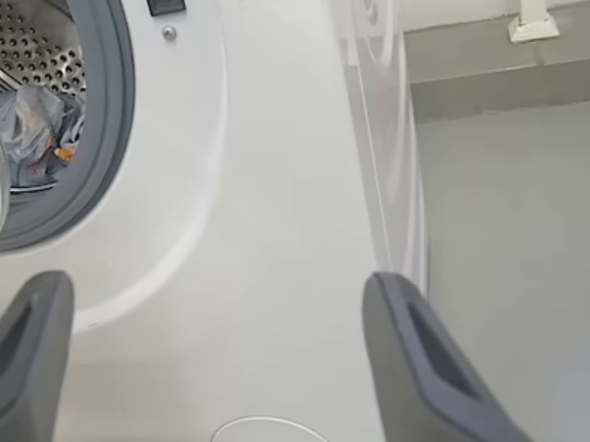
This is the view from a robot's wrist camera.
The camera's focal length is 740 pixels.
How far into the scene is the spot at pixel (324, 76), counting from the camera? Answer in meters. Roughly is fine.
roughly 0.38 m
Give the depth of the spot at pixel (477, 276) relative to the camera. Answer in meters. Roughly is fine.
roughly 0.82 m
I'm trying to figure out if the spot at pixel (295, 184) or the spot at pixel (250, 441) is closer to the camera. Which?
the spot at pixel (295, 184)
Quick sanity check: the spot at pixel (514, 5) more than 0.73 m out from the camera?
yes
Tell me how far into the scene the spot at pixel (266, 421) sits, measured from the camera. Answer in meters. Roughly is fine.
roughly 0.54 m
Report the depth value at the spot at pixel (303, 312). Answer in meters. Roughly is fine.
roughly 0.47 m
